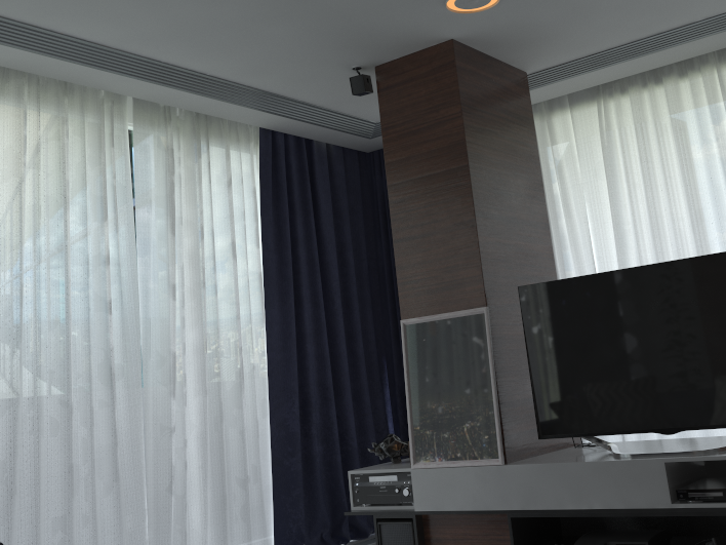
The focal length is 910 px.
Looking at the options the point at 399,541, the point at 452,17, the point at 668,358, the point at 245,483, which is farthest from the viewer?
the point at 245,483

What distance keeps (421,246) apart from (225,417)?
157 cm

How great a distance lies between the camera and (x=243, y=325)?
5.41 metres

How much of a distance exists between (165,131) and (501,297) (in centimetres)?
210

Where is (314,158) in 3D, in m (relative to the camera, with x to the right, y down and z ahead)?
(-0.33, -0.76, 6.05)

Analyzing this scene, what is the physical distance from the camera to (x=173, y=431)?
482 centimetres

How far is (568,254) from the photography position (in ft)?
18.6

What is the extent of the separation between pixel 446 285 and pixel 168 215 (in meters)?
1.61

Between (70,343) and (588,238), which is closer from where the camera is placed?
(70,343)

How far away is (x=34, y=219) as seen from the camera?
173 inches

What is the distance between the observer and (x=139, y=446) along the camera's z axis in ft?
15.4

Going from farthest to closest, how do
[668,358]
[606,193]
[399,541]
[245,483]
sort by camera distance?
[606,193]
[245,483]
[399,541]
[668,358]

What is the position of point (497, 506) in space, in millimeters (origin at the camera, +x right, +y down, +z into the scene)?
(598, 1024, 4146)

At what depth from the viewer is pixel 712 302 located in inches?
149

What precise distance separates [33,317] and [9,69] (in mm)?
1213

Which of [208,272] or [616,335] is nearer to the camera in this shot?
[616,335]

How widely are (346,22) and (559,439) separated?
231 centimetres

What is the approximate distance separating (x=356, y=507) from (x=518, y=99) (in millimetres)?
2305

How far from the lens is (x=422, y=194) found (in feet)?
14.8

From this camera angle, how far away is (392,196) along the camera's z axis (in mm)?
4637

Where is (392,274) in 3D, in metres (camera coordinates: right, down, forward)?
(0.21, 0.01, 6.40)

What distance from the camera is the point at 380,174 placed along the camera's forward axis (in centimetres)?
647

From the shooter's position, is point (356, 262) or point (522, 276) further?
point (356, 262)
